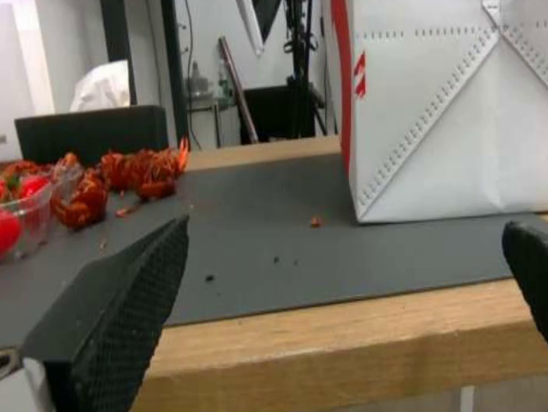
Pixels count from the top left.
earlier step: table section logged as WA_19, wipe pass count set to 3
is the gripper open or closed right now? it's open, with its two dark fingers spread wide apart.
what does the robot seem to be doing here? it looks like it's clearing up a table after a meal, with food scraps and crumbs left on it.
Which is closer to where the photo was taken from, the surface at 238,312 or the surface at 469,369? surface at 469,369
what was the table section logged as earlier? it was logged as WA_19.
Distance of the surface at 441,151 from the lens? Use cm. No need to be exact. 25
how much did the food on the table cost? i can't tell what it cost from a photo.
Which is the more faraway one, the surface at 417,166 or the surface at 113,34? surface at 113,34
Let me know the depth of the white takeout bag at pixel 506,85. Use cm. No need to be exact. 24
